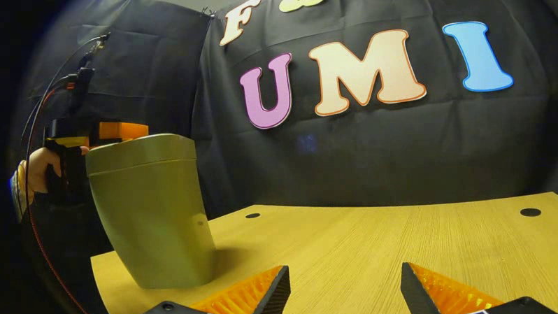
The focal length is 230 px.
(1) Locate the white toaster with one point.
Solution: This image doesn't seem to have a white toaster in it.
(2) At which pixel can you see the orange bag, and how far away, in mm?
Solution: No orange bag in view, so I can't say.
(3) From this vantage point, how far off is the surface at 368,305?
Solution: I'd estimate 206 millimeters.
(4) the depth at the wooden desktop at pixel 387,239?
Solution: 394 millimeters from the camera.
